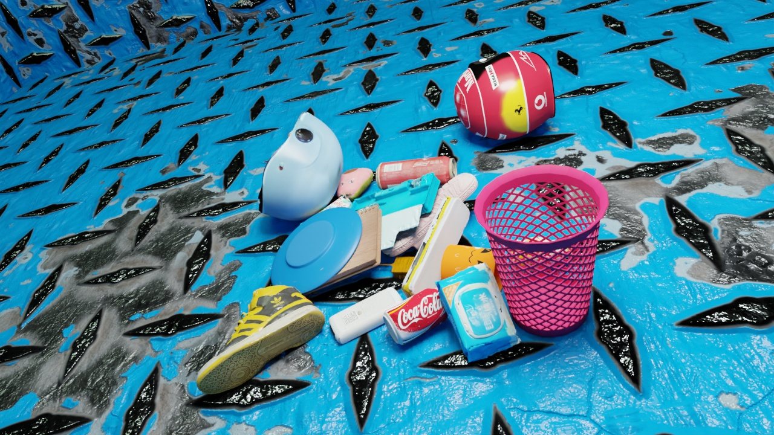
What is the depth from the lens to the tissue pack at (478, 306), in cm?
88.5
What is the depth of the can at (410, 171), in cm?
120.1
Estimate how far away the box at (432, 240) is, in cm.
101.5
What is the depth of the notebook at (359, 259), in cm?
111.3
